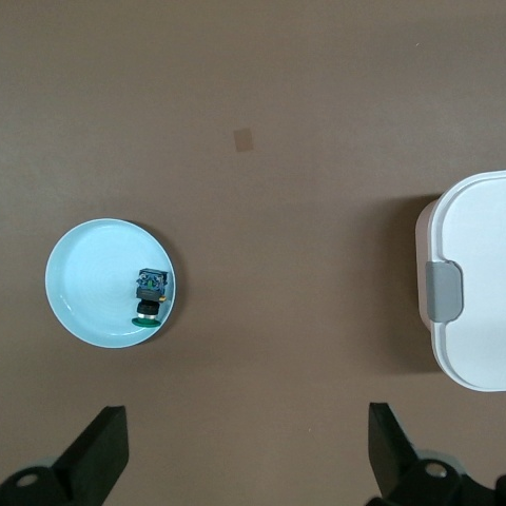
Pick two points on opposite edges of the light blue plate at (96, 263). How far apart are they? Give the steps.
Actual span ≈ 18.4 cm
Edges: (110, 219), (110, 347)
Span in the image = 347 - 219 = 128 px
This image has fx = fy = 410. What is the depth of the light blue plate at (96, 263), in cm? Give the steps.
Depth = focal length · actual span / span in the image = 410 · 18.4 / 128 = 58.9 cm
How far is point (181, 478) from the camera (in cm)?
62.7
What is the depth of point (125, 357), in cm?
60.6
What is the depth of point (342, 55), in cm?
54.7
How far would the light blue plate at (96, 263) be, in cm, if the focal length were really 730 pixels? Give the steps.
Depth = focal length · actual span / span in the image = 730 · 18.4 / 128 = 104.9 cm
